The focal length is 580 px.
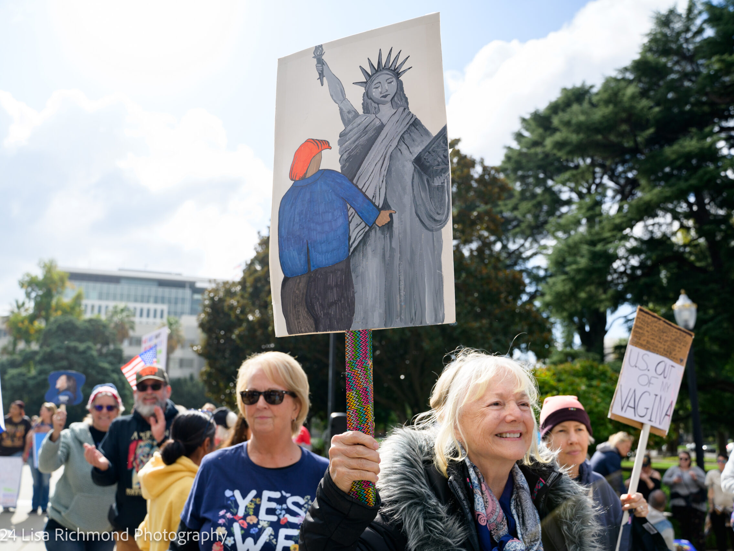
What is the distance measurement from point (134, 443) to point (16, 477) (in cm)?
753

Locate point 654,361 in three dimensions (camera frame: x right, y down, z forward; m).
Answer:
(1.83, 0.54, 3.63)

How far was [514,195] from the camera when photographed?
87.2 feet

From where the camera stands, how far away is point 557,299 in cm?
2077

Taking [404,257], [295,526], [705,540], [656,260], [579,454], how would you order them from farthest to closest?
[656,260] → [705,540] → [579,454] → [295,526] → [404,257]

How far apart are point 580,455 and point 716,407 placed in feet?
74.8

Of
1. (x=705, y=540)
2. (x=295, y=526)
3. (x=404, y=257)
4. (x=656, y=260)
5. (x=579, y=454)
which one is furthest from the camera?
(x=656, y=260)

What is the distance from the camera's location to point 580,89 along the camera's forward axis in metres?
25.0

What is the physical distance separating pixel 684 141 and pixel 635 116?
222 centimetres

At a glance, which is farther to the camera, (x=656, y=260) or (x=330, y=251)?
(x=656, y=260)

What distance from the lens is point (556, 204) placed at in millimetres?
25164

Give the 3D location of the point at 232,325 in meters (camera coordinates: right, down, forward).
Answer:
(-4.28, 1.61, 18.54)

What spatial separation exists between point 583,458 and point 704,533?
716 centimetres

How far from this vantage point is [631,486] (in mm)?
3159

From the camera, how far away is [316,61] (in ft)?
6.48

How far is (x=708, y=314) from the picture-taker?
18.3 metres

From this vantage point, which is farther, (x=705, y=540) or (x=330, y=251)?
(x=705, y=540)

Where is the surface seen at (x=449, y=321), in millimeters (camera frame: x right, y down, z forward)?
(238, 131, 1662)

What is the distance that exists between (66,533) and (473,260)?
43.5 feet

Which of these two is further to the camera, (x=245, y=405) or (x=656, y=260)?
(x=656, y=260)

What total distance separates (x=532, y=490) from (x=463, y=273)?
14.1 metres

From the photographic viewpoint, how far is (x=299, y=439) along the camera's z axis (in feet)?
23.7

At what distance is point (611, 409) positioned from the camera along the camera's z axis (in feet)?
11.4
